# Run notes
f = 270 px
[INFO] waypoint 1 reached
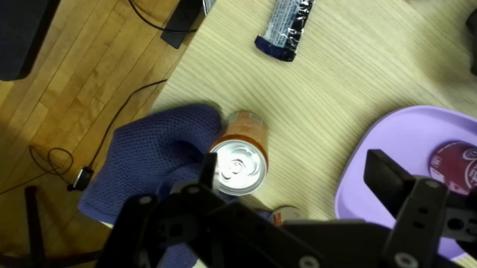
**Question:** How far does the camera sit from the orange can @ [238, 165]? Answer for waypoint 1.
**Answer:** 23.8 centimetres

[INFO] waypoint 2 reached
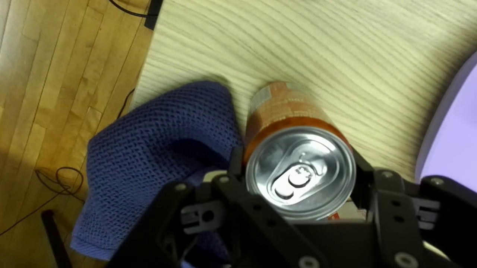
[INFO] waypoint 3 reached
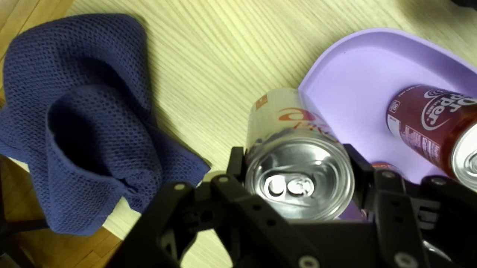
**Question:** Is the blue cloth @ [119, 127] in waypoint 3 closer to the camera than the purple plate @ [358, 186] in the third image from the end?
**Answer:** yes

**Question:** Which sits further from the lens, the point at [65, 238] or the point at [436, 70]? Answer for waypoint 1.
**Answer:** the point at [65, 238]

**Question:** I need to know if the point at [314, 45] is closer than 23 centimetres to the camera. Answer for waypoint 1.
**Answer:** no

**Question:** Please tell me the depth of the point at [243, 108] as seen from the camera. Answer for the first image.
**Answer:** 32.8 centimetres

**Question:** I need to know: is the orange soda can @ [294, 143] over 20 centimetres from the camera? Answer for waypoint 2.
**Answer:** no

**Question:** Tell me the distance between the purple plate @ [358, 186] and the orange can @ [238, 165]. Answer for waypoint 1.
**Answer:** 17.9 centimetres

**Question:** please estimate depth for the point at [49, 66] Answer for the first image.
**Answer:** 106.1 centimetres

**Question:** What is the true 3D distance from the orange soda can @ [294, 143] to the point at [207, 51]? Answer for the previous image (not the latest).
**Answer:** 12.6 centimetres

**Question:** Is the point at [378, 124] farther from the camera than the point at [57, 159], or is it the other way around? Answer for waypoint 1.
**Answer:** the point at [57, 159]

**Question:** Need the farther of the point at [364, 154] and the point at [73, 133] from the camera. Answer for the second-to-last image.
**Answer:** the point at [73, 133]

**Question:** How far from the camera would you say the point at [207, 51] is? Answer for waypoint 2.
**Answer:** 21.9 centimetres

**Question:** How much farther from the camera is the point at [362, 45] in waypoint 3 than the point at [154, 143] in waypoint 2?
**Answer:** 4.6 centimetres

